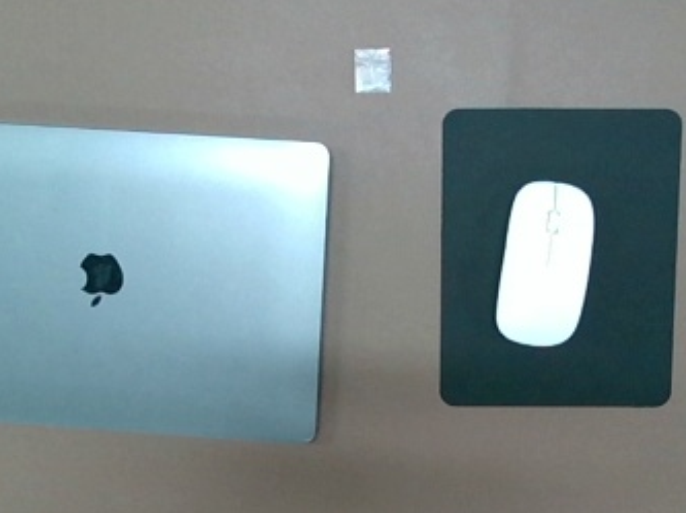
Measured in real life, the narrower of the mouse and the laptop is the mouse.
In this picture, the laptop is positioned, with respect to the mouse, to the left.
